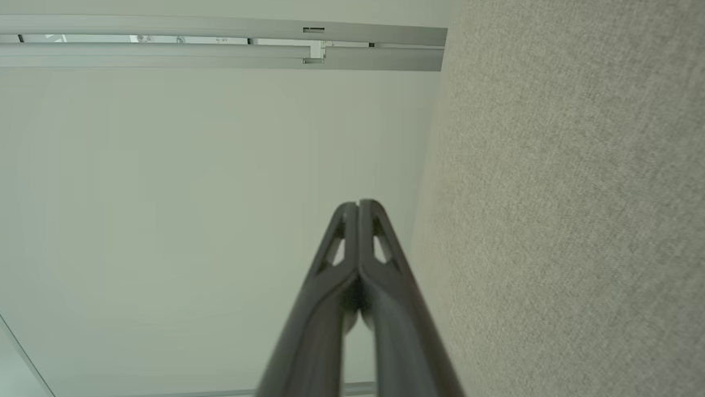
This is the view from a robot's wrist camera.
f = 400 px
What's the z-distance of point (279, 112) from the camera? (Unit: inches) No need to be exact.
28in.
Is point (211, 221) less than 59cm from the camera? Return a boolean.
False
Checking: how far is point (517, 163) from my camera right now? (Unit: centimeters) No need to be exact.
25cm.
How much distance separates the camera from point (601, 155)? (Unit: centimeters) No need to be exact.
18cm.
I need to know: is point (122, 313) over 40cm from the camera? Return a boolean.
True
